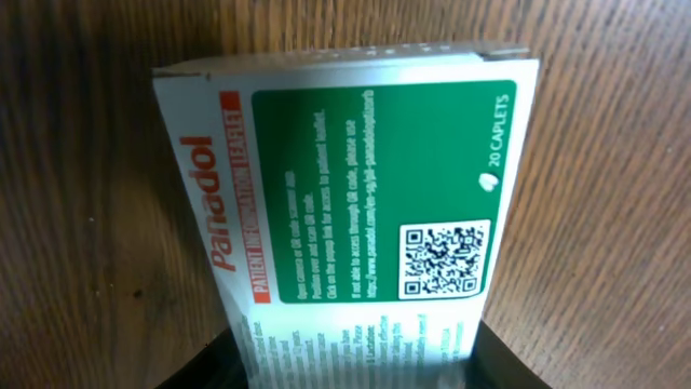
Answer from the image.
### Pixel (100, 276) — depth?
~0.095 m

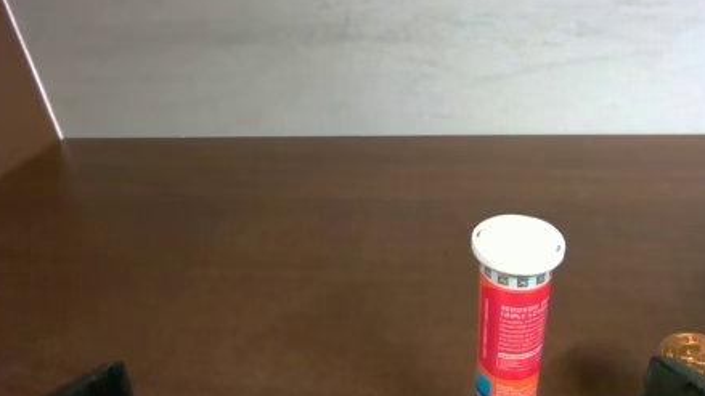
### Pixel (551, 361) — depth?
~0.308 m

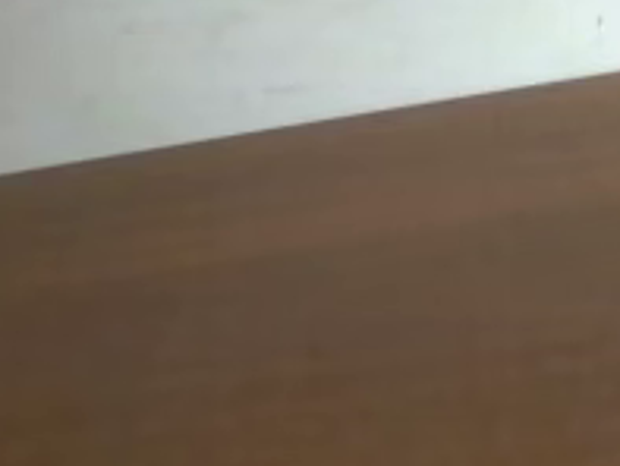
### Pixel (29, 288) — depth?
~0.518 m

